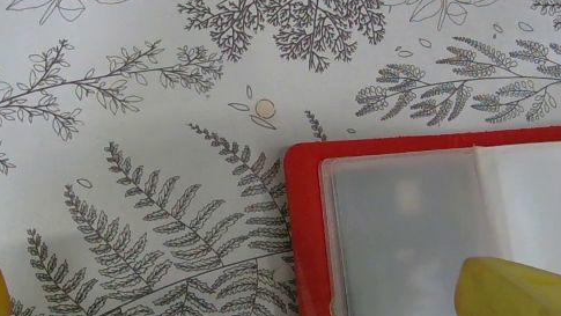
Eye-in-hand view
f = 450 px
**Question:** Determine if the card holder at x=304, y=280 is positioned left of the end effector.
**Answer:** No.

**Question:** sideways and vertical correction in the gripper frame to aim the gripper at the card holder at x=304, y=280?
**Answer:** Right by 25 millimetres and down by 40 millimetres.

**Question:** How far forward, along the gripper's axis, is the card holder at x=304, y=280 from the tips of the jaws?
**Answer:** 40 millimetres.

